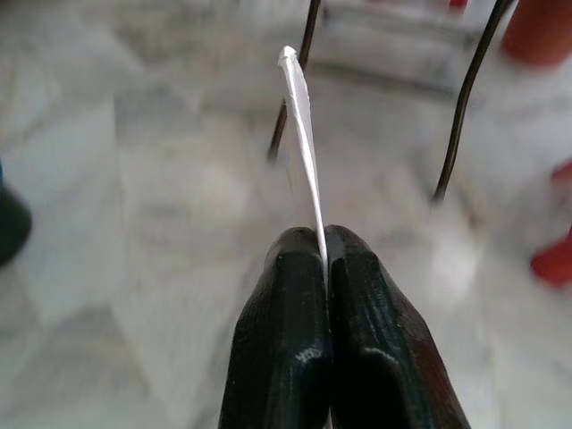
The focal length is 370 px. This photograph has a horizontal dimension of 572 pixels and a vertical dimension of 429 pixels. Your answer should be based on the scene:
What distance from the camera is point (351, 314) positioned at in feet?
0.200

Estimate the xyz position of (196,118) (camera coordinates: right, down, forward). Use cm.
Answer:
(-24.6, -25.5, 96.5)

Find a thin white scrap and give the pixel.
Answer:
(302, 133)

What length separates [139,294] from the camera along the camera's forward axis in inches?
29.40

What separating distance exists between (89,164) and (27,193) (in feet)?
0.510

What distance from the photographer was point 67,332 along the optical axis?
0.731m

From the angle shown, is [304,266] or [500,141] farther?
[500,141]

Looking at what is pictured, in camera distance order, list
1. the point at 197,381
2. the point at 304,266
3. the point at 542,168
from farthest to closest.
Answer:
the point at 542,168, the point at 197,381, the point at 304,266

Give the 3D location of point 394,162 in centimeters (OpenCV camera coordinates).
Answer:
(26.5, -12.9, 89.8)

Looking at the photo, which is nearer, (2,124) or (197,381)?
(197,381)

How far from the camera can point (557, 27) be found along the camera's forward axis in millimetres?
957

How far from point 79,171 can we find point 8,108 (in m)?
0.348

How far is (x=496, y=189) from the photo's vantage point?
2.859 feet

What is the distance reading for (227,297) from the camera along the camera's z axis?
2.418ft

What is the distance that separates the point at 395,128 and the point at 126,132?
2.321 ft

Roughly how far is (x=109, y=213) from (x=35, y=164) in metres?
0.264

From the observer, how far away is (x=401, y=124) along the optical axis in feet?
3.140

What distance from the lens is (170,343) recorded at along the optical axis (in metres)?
0.687
